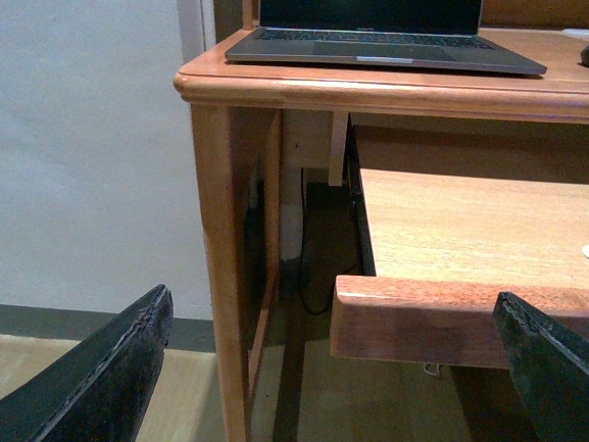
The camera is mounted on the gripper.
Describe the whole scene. A brown wooden desk stands by a pale wall with an open laptop on top. Below the desktop, a drawer is pulled out, and a dark cable hangs in the gap beside it. Two dark gripper fingers reach in from the lower left and right edges.
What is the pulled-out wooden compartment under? The desk's top surface.
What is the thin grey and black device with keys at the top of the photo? It is an open laptop.
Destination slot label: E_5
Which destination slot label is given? The destination slot label is E_5.
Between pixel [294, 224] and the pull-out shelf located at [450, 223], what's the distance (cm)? 77.6
